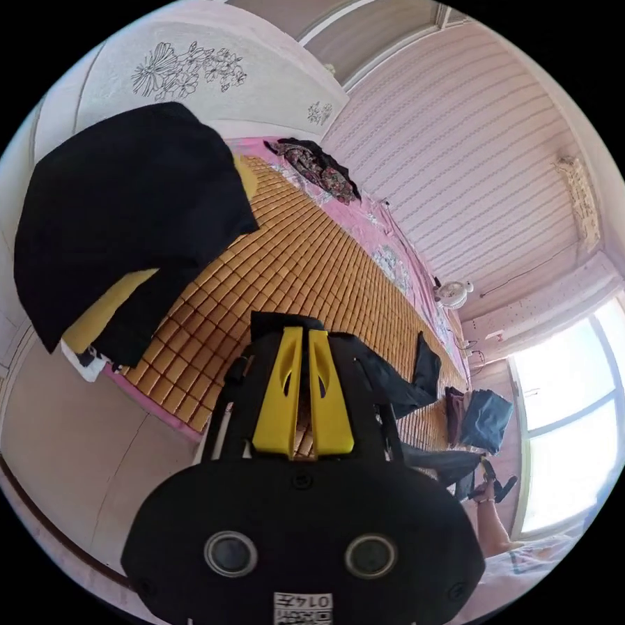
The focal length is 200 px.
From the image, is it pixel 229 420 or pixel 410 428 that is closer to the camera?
pixel 229 420

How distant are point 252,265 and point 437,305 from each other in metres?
1.33

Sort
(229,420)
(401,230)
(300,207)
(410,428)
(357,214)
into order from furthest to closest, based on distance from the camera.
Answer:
1. (401,230)
2. (357,214)
3. (300,207)
4. (410,428)
5. (229,420)

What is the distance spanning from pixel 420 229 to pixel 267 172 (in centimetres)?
151.4

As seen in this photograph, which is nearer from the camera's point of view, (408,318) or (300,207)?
(300,207)

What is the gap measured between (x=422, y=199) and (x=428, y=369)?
1.47 meters

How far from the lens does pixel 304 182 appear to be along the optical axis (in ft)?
2.52

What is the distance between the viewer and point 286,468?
46 mm

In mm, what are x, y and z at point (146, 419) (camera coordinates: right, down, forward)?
(-570, 354, 457)

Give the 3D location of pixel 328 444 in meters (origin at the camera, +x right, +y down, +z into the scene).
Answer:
(0.006, 0.045, 0.058)

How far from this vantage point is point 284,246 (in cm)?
49.0

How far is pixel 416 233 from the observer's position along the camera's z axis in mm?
1612

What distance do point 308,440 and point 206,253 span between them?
31.9cm

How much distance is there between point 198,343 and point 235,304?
0.324 feet

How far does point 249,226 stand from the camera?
192 millimetres

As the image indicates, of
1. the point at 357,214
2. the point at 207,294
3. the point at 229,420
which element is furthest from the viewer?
the point at 357,214

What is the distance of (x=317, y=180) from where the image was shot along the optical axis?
83.6 centimetres

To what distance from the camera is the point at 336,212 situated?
80.9cm

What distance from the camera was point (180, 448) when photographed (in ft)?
1.58

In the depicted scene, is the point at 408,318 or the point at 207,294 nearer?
the point at 207,294

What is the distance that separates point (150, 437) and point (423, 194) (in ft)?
7.45

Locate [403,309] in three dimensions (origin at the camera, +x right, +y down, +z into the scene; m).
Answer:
(0.402, -0.019, 0.811)

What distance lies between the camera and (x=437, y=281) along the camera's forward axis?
150.5cm
